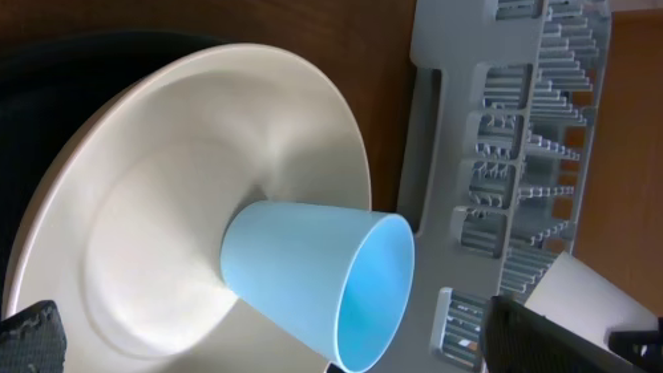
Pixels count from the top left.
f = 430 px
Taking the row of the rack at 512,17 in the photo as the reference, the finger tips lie below it.
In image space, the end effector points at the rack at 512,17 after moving up.
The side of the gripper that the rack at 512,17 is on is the right.
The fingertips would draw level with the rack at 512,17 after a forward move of 28.6 cm.
